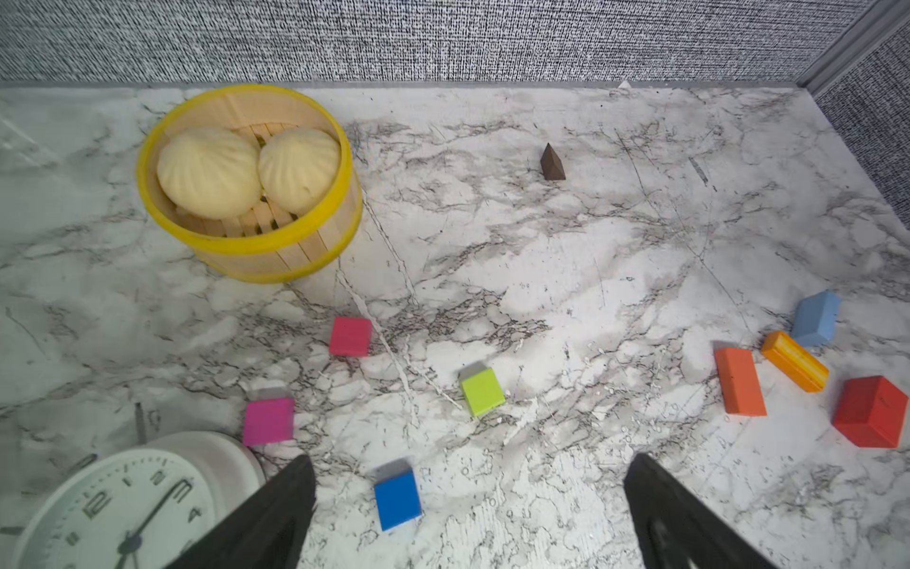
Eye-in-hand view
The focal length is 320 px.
Which way would a fan aimed from the white clock at the magenta cube near (269, 421) push the air, right or left as seen by the camera?
Answer: right
Reading the image line by line, starting at the top like a page of text, which of the white clock or the magenta cube near (269, 421) comes later?
Answer: the white clock
After mirroring the image left-to-right, would the white clock sit to the left or right of the pink cube near (350, 337)?
Answer: right
Sweeping left in the camera image, does the gripper travel toward or away from the pink cube near (350, 337)?
Answer: toward
Gripper's trailing side when heading for the magenta cube near (269, 421), camera view: right or left?
Answer: right
